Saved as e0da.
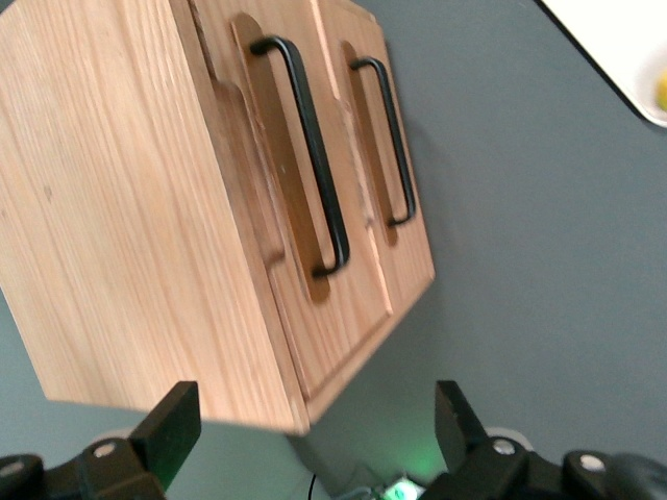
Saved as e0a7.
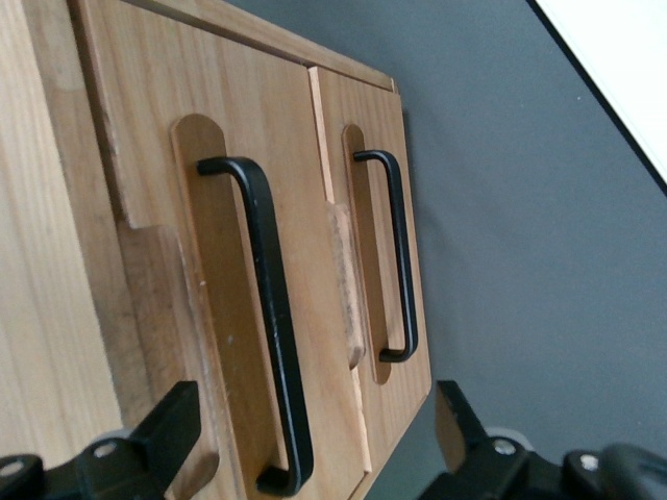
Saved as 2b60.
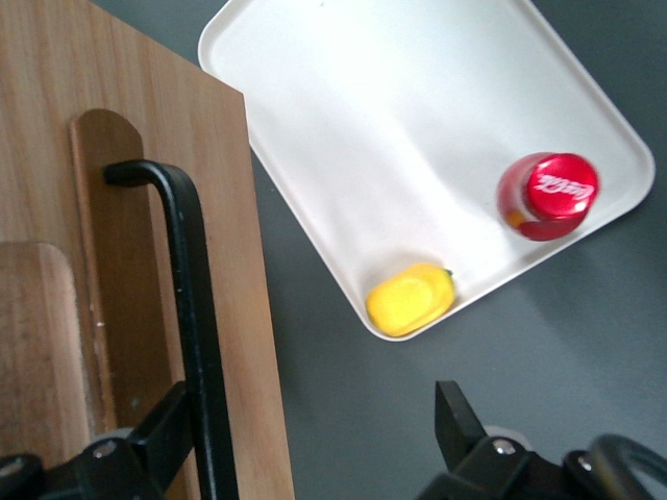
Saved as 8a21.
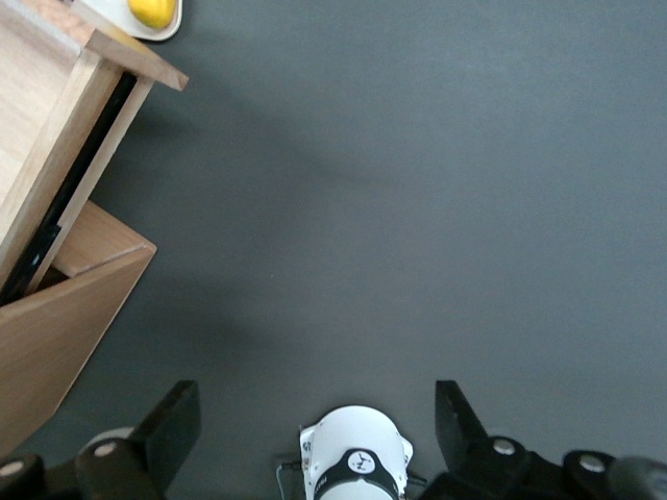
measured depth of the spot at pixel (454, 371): 25.8 in
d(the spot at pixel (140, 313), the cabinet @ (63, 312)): 8.7 in
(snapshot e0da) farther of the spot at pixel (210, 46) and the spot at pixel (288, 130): the spot at pixel (288, 130)
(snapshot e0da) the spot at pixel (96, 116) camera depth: 10.5 in
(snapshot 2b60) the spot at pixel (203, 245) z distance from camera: 5.2 in
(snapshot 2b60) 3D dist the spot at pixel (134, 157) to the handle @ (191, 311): 2.8 in
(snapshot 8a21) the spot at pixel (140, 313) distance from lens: 25.0 in
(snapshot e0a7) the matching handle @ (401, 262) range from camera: 12.3 in
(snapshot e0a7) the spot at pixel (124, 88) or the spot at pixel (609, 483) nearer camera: the spot at pixel (609, 483)
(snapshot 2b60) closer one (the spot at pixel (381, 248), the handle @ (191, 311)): the handle @ (191, 311)
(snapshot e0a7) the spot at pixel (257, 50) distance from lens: 8.5 in
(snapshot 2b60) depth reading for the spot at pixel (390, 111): 14.8 in
